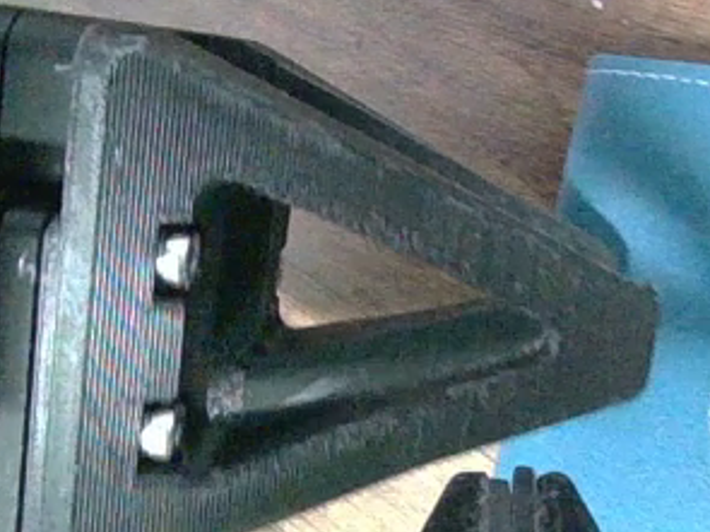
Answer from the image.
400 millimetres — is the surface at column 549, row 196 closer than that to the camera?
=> yes
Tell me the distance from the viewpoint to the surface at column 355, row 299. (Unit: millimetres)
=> Around 205 millimetres.
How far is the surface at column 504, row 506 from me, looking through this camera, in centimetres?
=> I'd estimate 8.8 centimetres.
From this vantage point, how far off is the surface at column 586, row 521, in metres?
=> Looks like 0.081 metres.
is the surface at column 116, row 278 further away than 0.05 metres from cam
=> yes
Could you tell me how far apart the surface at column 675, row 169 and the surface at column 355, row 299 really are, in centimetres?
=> About 8.1 centimetres apart.
